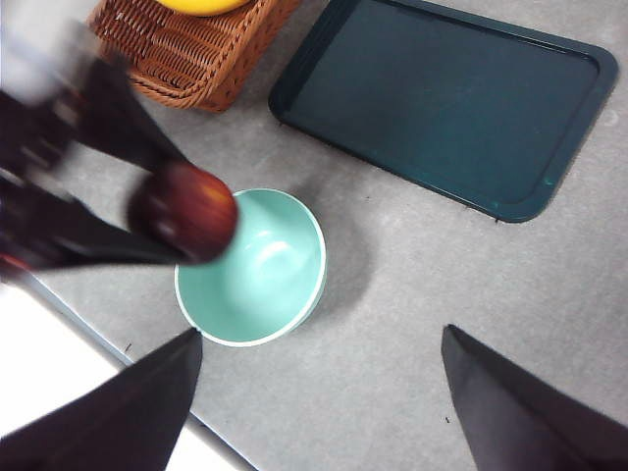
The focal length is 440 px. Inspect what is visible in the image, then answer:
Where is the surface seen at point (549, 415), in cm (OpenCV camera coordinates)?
(3.9, 3.1, 7.7)

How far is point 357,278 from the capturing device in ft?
1.17

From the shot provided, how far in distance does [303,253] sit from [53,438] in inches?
12.10

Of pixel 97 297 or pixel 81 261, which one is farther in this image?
pixel 97 297

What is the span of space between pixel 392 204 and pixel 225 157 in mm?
174

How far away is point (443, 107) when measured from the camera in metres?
0.38

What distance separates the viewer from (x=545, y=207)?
0.33 metres

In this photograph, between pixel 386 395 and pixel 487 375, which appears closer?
pixel 487 375

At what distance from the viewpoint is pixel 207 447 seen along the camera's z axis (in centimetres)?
34.7

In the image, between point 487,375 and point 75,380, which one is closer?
point 487,375

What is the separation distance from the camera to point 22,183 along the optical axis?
0.18 m

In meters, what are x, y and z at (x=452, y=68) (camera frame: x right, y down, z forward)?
(0.115, -0.146, 0.389)

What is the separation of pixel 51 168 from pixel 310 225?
7.70 inches

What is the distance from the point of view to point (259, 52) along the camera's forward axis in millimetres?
448

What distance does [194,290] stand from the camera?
36.4cm

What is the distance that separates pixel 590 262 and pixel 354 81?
0.25 m

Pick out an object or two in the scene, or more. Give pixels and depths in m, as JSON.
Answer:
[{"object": "basket", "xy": [187, 54], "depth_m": 0.476}, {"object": "tray", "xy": [446, 103], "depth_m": 0.380}]

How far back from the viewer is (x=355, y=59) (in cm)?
42.1
